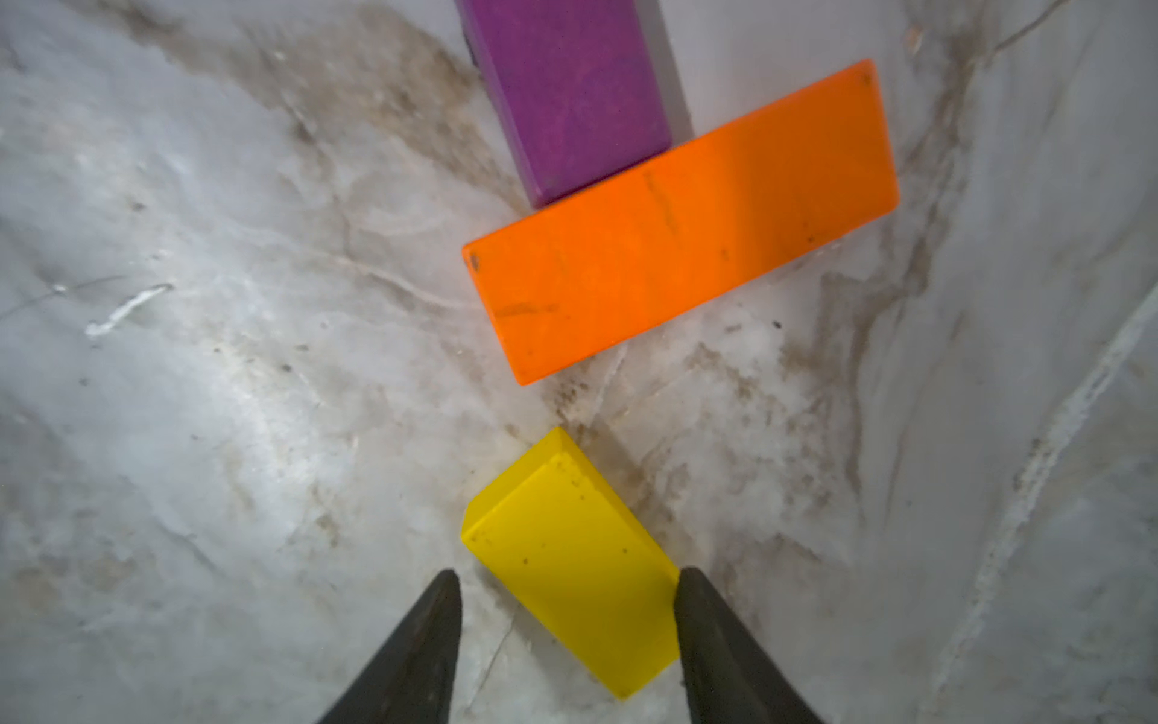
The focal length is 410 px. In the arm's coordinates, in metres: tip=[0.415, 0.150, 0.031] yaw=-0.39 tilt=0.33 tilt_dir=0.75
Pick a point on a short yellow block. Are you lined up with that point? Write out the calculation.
Short yellow block: pixel (577, 559)
Spot straight below the gripper: (573, 590)
Gap right in the picture ≈ 0.001 m
Gap up in the picture ≈ 0.011 m
Picture right, in the arm's axes = (cos(yaw), sin(yaw)) = (cos(-0.39), sin(-0.39)) = (0.925, -0.380)
Picture up, in the arm's axes = (-sin(yaw), cos(yaw)) = (0.380, 0.925)
Move = gap right * picture right + gap up * picture up = 0.001 * (0.925, -0.380) + 0.011 * (0.380, 0.925) = (0.005, 0.010) m
New position = tip + move = (0.415, 0.150) + (0.005, 0.010) = (0.420, 0.160) m
Length of the move = sqrt(0.005^2 + 0.010^2) = 0.011 m
Lined up (within 0.02 m)? 0.011 < 0.02, so yes
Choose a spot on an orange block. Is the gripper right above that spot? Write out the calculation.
Orange block: pixel (683, 218)
Spot straight below the gripper: (573, 590)
Gap right in the picture ≈ 0.021 m
Gap up in the picture ≈ 0.078 m
Picture right, in the arm's axes = (cos(yaw), sin(yaw)) = (cos(-0.39), sin(-0.39)) = (0.925, -0.380)
Picture up, in the arm's axes = (-sin(yaw), cos(yaw)) = (0.380, 0.925)
Move = gap right * picture right + gap up * picture up = 0.021 * (0.925, -0.380) + 0.078 * (0.380, 0.925) = (0.049, 0.064) m
New position = tip + move = (0.415, 0.150) + (0.049, 0.064) = (0.464, 0.214) m
Length of the move = sqrt(0.049^2 + 0.064^2) = 0.081 m
Lined up (within 0.02 m)? 0.081 >= 0.02, so no
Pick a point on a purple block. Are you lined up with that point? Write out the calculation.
Purple block: pixel (571, 95)
Spot straight below the gripper: (573, 590)
Gap right in the picture ≈ -0.001 m
Gap up in the picture ≈ 0.098 m
Picture right, in the arm's axes = (cos(yaw), sin(yaw)) = (cos(-0.39), sin(-0.39)) = (0.925, -0.380)
Picture up, in the arm's axes = (-sin(yaw), cos(yaw)) = (0.380, 0.925)
Move = gap right * picture right + gap up * picture up = -0.001 * (0.925, -0.380) + 0.098 * (0.380, 0.925) = (0.036, 0.091) m
New position = tip + move = (0.415, 0.150) + (0.036, 0.091) = (0.451, 0.241) m
Length of the move = sqrt(0.036^2 + 0.091^2) = 0.098 m
Lined up (within 0.02 m)? 0.098 >= 0.02, so no
